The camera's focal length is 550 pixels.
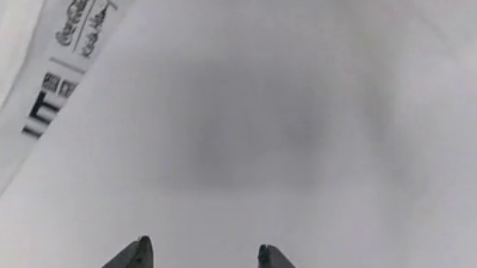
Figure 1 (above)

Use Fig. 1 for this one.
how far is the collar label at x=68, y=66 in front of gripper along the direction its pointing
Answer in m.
0.056
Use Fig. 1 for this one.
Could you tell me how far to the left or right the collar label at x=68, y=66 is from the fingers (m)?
left by 0.044
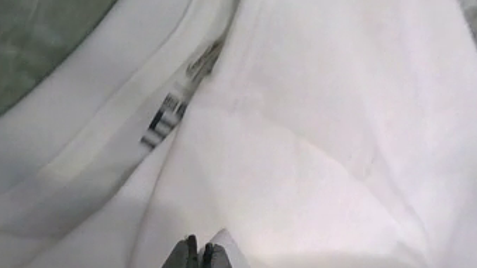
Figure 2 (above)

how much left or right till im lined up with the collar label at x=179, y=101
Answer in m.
left by 0.012
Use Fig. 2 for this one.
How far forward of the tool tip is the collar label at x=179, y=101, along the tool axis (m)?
0.073
